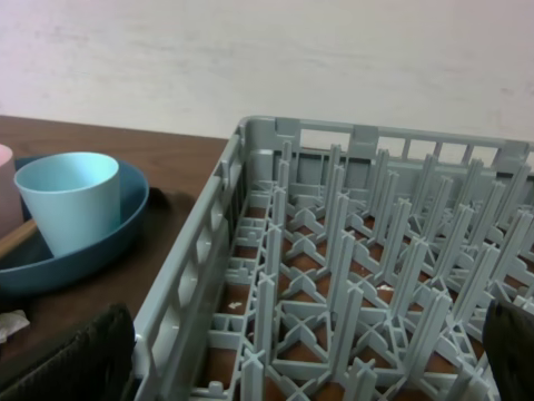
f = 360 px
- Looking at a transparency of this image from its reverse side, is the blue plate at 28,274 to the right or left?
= right
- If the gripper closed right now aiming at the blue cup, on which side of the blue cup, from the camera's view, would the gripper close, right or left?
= right
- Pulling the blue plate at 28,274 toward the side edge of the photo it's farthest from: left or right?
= right
